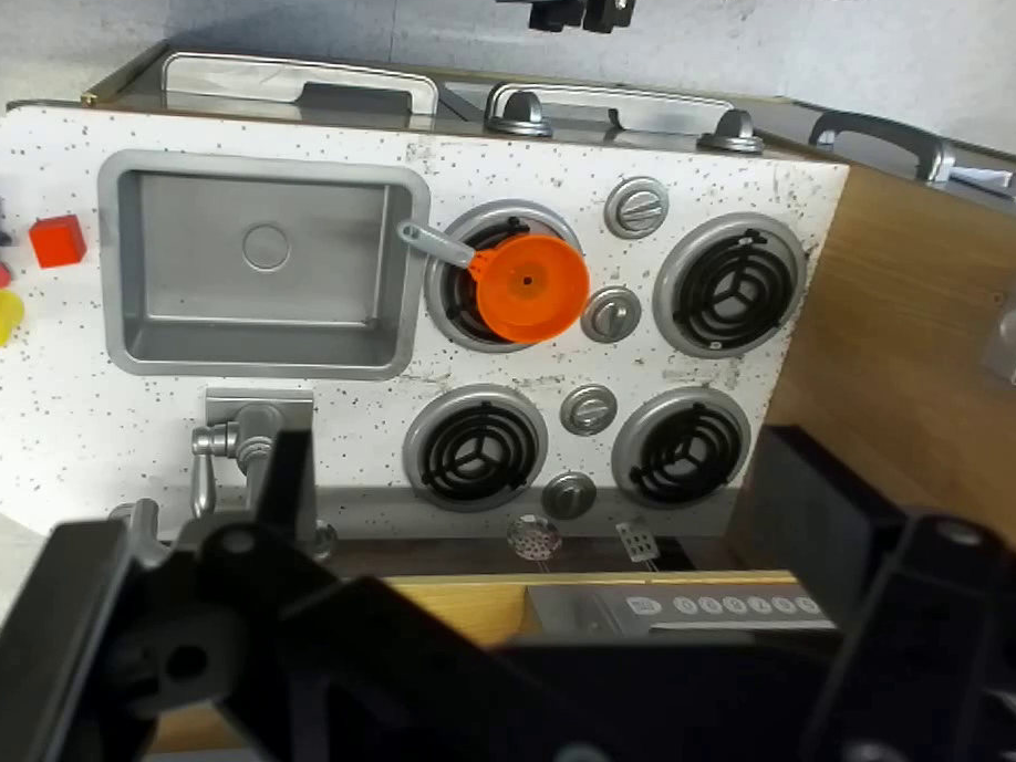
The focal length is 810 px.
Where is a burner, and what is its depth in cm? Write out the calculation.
Pixel: (476, 439)
Edges: (404, 448), (545, 448)
Apparent span = 545 − 404 = 141 px
Actual span ≈ 12.9 cm
Distance = focal length × actual span ÷ apparent span = 810 × 12.9 ÷ 141 = 74.1 cm
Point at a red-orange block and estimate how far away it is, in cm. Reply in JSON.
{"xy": [59, 243], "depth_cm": 58.3}
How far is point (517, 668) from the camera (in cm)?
8.4
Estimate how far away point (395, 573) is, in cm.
72.8
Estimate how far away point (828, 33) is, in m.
1.167
